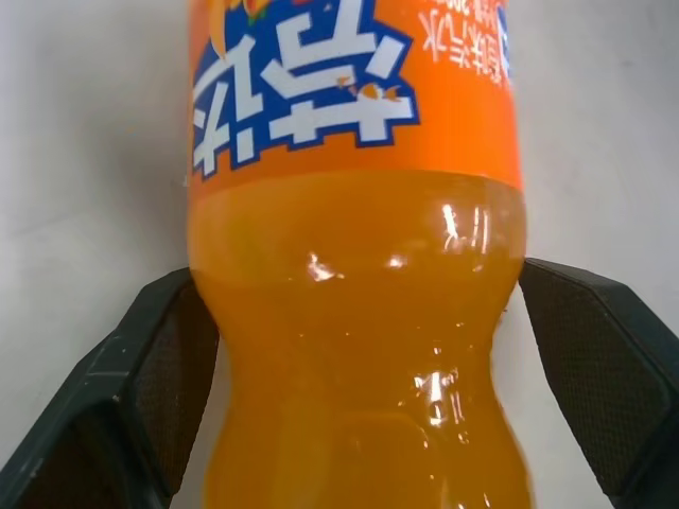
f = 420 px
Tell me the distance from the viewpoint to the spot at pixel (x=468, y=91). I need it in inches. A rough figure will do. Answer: 3 inches
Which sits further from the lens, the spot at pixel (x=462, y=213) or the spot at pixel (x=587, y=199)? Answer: the spot at pixel (x=587, y=199)
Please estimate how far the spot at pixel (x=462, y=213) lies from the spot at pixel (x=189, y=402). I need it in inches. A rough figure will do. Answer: 2 inches
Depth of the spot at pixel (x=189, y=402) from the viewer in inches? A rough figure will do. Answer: 3 inches
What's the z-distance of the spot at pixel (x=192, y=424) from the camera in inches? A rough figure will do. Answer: 3 inches
